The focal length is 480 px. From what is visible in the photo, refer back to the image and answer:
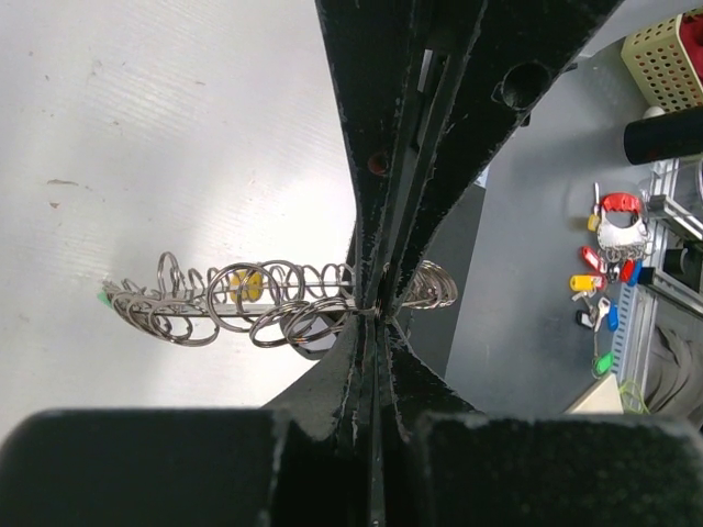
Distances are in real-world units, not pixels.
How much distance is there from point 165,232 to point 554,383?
20.63 inches

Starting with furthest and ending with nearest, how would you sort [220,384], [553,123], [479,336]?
[553,123]
[479,336]
[220,384]

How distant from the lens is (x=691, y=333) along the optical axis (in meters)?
0.873

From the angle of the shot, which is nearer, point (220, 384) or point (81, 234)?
point (81, 234)

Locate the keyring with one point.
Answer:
[241,300]

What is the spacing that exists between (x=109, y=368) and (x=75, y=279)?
0.067 meters

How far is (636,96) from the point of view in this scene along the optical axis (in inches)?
29.27

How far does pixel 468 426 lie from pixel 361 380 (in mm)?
62

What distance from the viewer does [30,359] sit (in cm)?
32.6

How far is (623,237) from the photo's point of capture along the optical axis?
716mm

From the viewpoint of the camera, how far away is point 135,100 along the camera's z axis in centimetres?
36.0

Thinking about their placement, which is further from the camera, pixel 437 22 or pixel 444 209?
pixel 444 209

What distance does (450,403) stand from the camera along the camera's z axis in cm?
8.0

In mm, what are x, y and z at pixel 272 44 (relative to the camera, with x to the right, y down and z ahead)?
(-67, -189, 416)

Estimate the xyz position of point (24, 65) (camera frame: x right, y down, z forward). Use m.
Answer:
(-0.214, -0.130, 0.325)

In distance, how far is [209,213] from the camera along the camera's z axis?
1.271 ft

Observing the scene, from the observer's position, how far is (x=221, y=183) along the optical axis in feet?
1.288

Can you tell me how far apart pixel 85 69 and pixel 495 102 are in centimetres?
34.8
